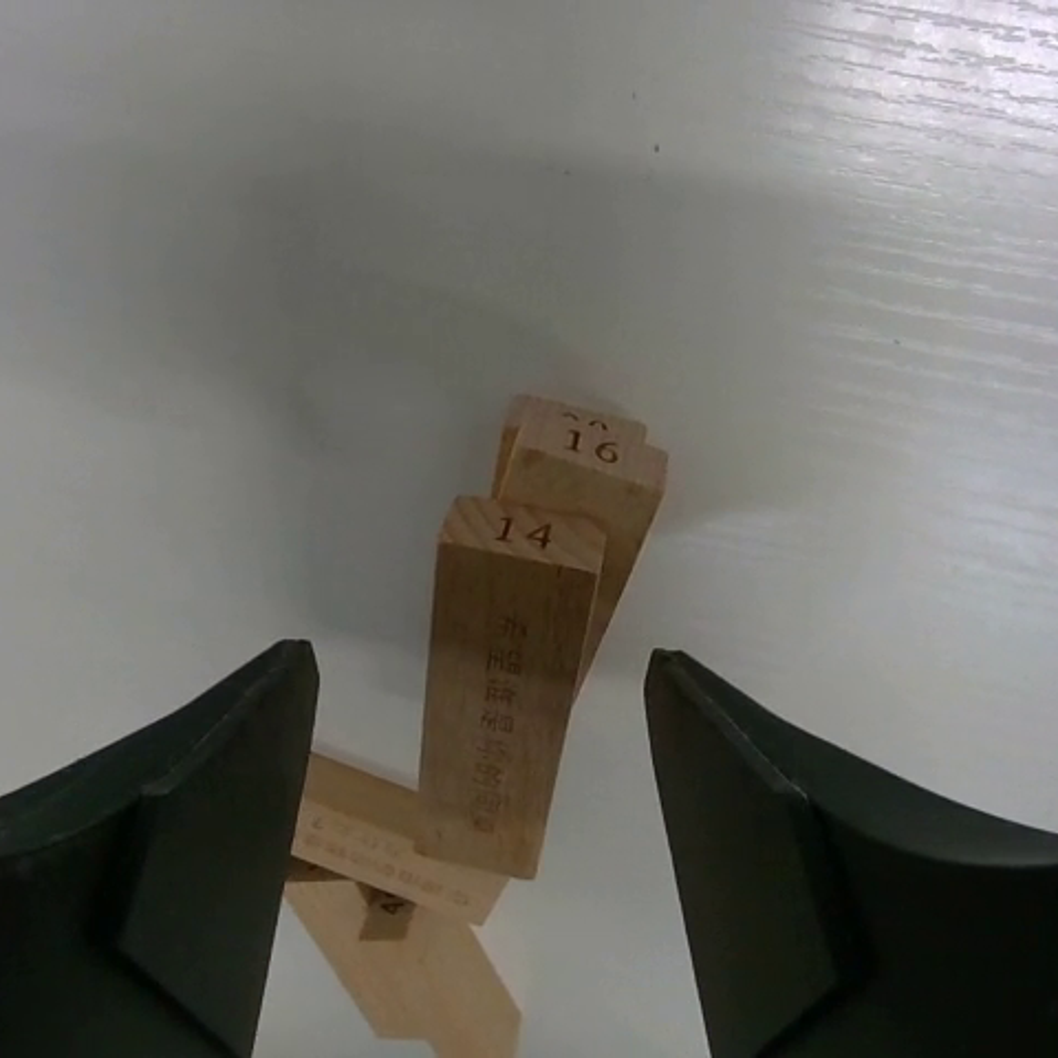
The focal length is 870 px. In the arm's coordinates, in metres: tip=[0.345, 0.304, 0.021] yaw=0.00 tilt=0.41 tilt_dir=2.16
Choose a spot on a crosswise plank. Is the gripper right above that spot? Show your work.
Crosswise plank: at (386, 865)
Where the gripper would land: (473, 665)
Error right in the picture ~ -0.030 m
Error up in the picture ~ -0.089 m
Picture right, in the arm's axes = (cos(yaw), sin(yaw)) = (cos(0.00), sin(0.00)) = (1.000, 0.000)
Picture up, in the arm's axes = (-sin(yaw), cos(yaw)) = (0.000, 1.000)
Move = error right * picture right + error up * picture up = -0.030 * (1.000, 0.000) + (-0.089) * (0.000, 1.000) = (-0.030, -0.089) m
New position = tip + move = (0.345, 0.304) + (-0.030, -0.089) = (0.315, 0.215) m
Length of the move = sqrt((-0.030)**2 + (-0.089)**2) = 0.094 m
Lined up (within 0.02 m)? 0.094 >= 0.02, so no
